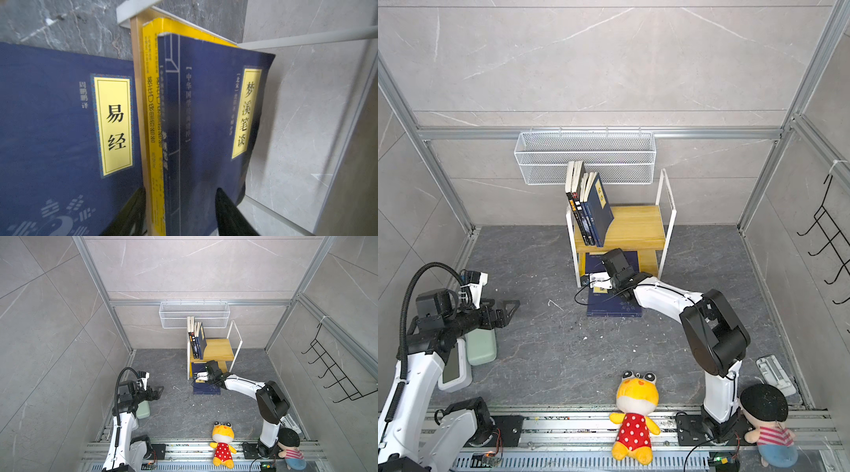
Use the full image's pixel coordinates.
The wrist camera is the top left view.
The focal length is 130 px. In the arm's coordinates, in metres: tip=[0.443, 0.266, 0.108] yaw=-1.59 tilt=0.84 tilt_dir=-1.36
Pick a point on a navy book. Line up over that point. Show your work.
Navy book: pixel (214, 123)
Spot straight below the gripper: (125, 151)
Gap right in the image ≈ 0.046 m
Gap up in the image ≈ 0.038 m
Image right, in the arm's axes = (cos(yaw), sin(yaw)) = (cos(-1.59), sin(-1.59)) = (-0.019, -1.000)
Image up, in the arm's axes = (-sin(yaw), cos(yaw)) = (1.000, -0.019)
Move = gap right × image right + gap up × image up = 0.046 × (-0.019, -1.000) + 0.038 × (1.000, -0.019) = (0.037, -0.047) m
Target = tip + move = (0.443, 0.266) + (0.037, -0.047) = (0.480, 0.219) m
Distance to move = √(0.037² + (-0.047)²) = 0.060 m
Already lined up (within 0.02 m)? 0.060 ≥ 0.02, so no
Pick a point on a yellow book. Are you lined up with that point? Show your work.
Yellow book: pixel (152, 102)
Spot straight below the gripper: (125, 151)
Gap right in the image ≈ 0.016 m
Gap up in the image ≈ 0.054 m
Image right, in the arm's axes = (cos(yaw), sin(yaw)) = (cos(-1.59), sin(-1.59)) = (-0.019, -1.000)
Image up, in the arm's axes = (-sin(yaw), cos(yaw)) = (1.000, -0.019)
Move = gap right × image right + gap up × image up = 0.016 × (-0.019, -1.000) + 0.054 × (1.000, -0.019) = (0.054, -0.017) m
Target = tip + move = (0.443, 0.266) + (0.054, -0.017) = (0.497, 0.249) m
Distance to move = √(0.054² + (-0.017)²) = 0.057 m
Lined up (within 0.02 m)? 0.057 ≥ 0.02, so no
